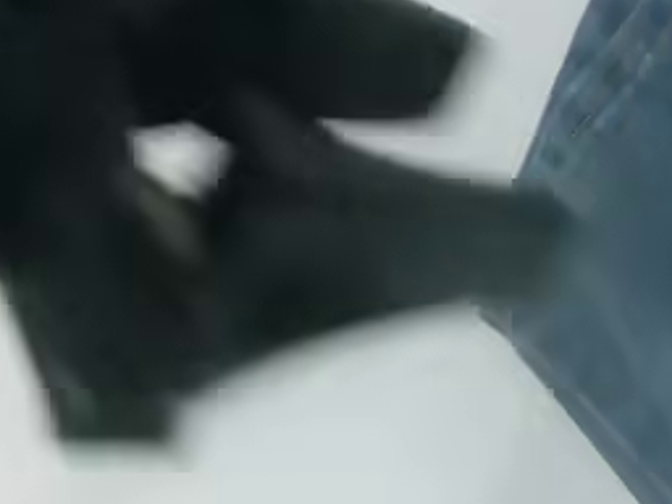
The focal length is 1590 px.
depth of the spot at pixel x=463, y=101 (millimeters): 512
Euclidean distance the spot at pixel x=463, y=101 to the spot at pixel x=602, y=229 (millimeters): 91
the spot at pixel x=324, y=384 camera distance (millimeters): 546
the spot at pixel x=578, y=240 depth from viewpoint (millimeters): 445
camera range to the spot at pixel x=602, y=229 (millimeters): 437
